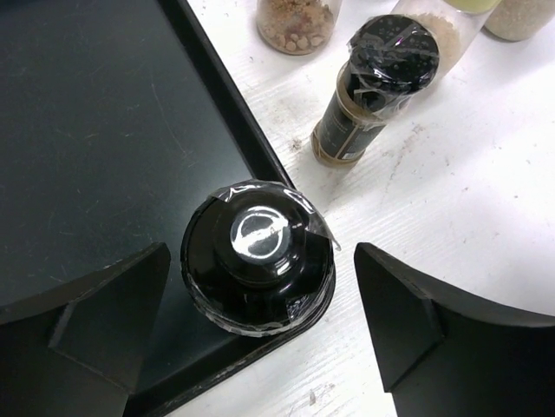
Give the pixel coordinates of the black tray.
x=87, y=130
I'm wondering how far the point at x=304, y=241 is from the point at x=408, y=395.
5.5 cm
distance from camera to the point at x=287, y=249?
11.7 cm
